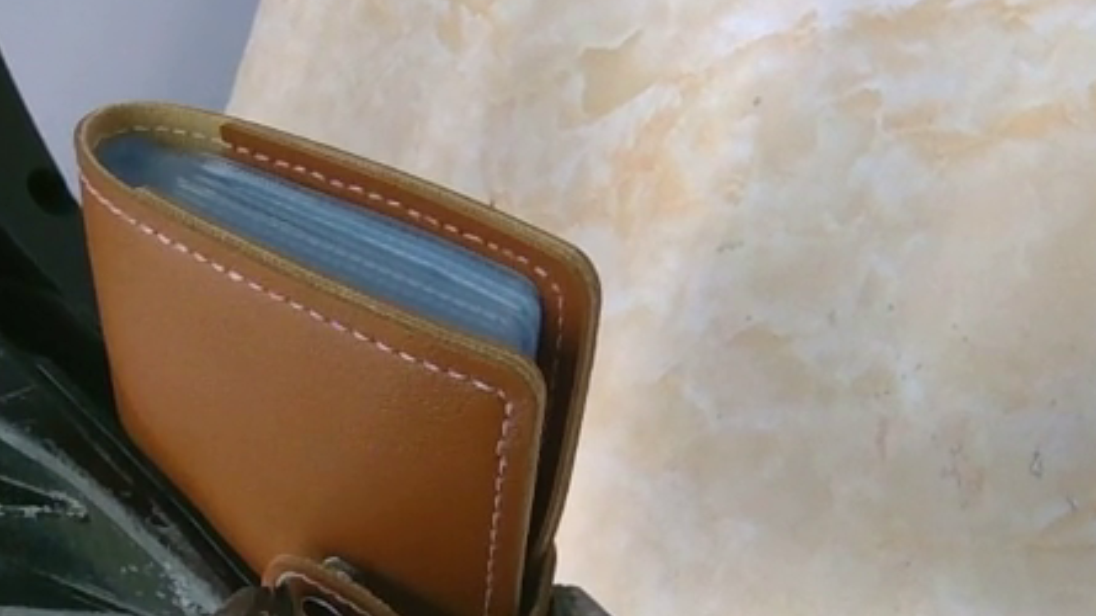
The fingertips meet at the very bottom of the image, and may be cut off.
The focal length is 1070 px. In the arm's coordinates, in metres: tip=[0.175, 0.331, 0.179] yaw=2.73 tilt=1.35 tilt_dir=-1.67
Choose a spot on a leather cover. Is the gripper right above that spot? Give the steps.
Leather cover: pixel (363, 439)
Spot straight below the gripper: (410, 607)
Offset right in the image ≈ 0.017 m, after correcting for the viewing angle (in raw pixels, the point is left of the landing spot)
Offset up in the image ≈ 0.015 m
Image right, in the arm's axes = (cos(yaw), sin(yaw)) = (cos(2.73), sin(2.73)) = (-0.916, 0.400)
Image up, in the arm's axes = (-sin(yaw), cos(yaw)) = (-0.400, -0.916)
Move = offset right * image right + offset up * image up = 0.017 * (-0.916, 0.400) + 0.015 * (-0.400, -0.916) = (-0.022, -0.007) m
Goal = tip + move = (0.175, 0.331) + (-0.022, -0.007) = (0.153, 0.324) m
Distance to move = sqrt((-0.022)^2 + (-0.007)^2) = 0.023 m
Lined up (within 0.02 m)? 0.023 >= 0.02, so no
